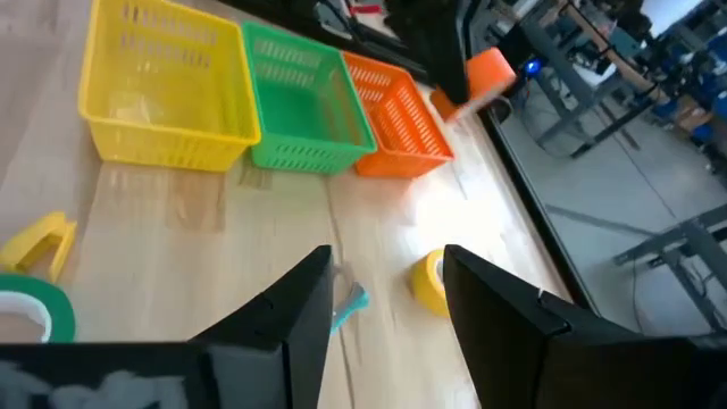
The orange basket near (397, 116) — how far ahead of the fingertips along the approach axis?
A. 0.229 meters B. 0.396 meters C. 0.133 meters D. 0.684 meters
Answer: B
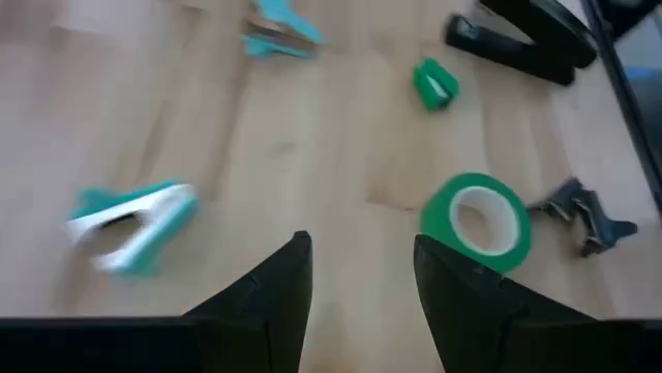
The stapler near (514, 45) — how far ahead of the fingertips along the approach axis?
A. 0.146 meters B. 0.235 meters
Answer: B
